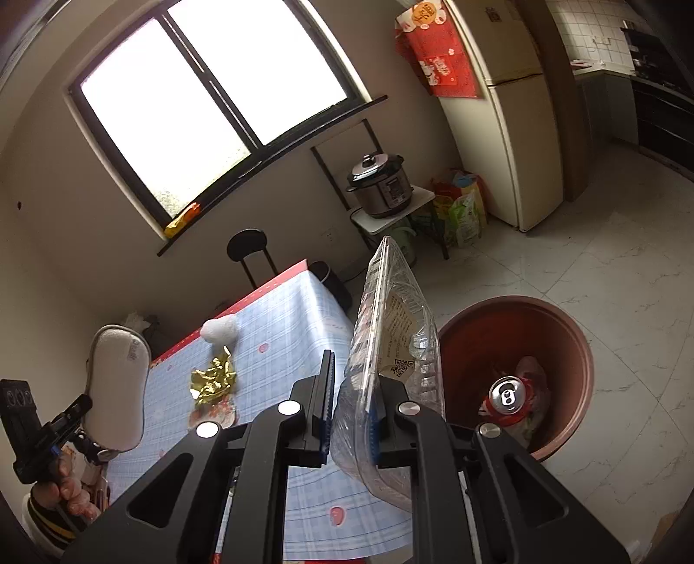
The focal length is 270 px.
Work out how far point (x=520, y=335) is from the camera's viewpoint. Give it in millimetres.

Maybe 372 mm.

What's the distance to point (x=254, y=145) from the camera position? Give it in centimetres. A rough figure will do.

It's about 128 cm away.

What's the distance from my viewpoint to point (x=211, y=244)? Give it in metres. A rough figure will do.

Close to 1.35 m.

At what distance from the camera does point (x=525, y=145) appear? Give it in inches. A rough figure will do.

About 37 in.

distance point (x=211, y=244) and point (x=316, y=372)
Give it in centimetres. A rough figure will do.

Looks like 126 cm.

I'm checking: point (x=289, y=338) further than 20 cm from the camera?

Yes

